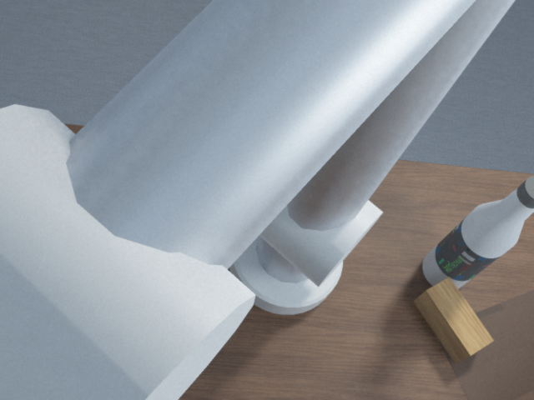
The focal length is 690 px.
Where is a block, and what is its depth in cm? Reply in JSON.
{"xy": [453, 320], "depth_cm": 83.7}
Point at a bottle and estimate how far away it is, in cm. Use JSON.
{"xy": [480, 237], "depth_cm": 77.9}
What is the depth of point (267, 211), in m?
0.271
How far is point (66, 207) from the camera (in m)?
0.239
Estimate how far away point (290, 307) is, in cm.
81.5
